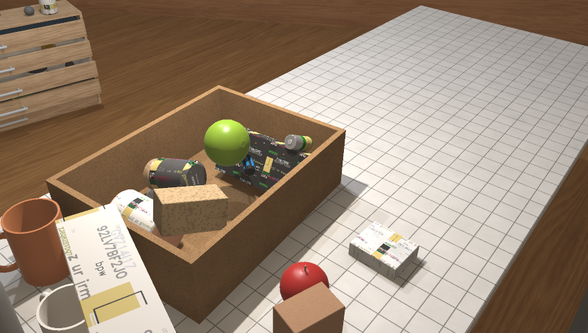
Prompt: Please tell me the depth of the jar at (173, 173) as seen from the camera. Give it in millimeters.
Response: Somewhere near 843 mm.

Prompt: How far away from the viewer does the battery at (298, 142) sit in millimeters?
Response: Somewhere near 883 mm.

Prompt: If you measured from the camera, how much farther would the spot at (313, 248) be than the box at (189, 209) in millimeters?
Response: Around 112 mm deeper.

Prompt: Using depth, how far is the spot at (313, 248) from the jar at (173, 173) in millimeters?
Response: Around 263 mm, point to point.

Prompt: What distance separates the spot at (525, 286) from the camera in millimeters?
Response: Depth: 1589 mm.

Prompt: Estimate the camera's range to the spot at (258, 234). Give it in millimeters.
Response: Around 764 mm.

